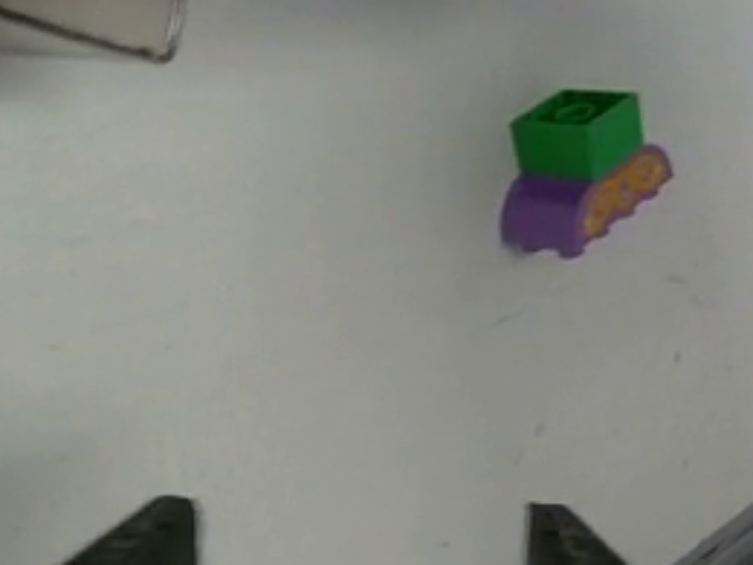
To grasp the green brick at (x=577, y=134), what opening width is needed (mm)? 43
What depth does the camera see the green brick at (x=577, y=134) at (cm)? 37.3
